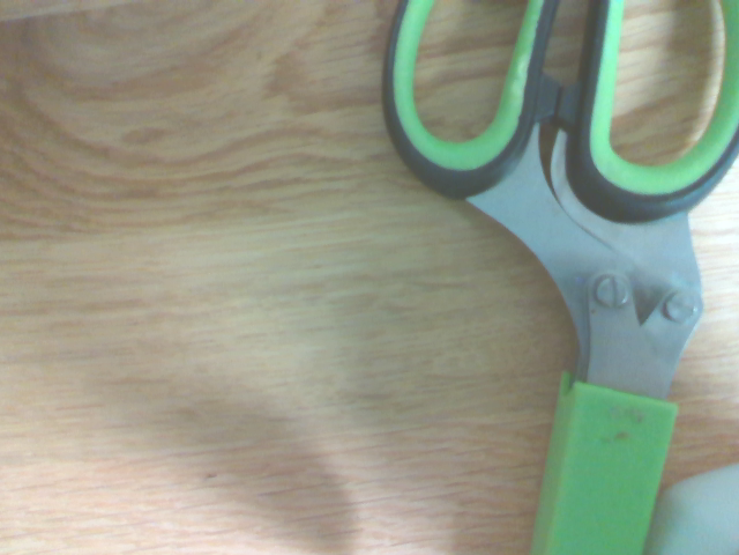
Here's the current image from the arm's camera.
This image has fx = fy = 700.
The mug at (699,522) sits 137 millimetres from the camera.
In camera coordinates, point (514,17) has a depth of 156 millimetres.
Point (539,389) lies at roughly 158 millimetres from the camera.
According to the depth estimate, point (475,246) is 158 millimetres from the camera.
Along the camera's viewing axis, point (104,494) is 162 millimetres out.
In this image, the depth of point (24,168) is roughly 160 millimetres.
